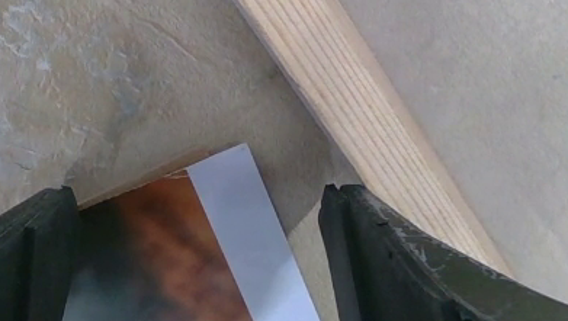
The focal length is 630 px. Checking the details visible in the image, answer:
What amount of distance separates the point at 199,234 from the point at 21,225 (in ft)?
0.159

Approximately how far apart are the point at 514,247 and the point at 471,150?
3.3cm

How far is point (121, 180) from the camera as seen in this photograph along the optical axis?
0.501 ft

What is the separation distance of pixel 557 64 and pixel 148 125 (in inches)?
4.13

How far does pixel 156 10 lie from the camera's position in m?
0.141

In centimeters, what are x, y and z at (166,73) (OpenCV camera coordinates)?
(-2.8, -2.1, 14.6)

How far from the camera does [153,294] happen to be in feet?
0.503

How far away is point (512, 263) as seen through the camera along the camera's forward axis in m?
0.181

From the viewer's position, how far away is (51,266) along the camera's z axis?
0.127m

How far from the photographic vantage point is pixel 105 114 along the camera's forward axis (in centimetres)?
14.6

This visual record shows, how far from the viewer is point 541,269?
0.603ft

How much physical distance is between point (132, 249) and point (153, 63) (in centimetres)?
4.5

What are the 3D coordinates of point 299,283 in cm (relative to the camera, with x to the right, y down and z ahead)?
(0.4, 3.1, 16.2)

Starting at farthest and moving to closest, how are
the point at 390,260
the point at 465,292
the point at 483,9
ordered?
the point at 483,9
the point at 390,260
the point at 465,292

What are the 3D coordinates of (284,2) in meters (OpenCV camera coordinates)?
(0.000, -0.033, 0.128)

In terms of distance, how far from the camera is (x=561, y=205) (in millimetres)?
178

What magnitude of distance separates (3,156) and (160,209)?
4.0 centimetres

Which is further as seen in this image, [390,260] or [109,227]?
[109,227]

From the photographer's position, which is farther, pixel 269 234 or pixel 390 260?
pixel 269 234

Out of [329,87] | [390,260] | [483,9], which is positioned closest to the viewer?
[390,260]

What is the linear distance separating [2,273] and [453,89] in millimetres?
113

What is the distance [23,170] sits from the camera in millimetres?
147

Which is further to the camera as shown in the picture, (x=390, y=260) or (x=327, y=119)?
(x=327, y=119)
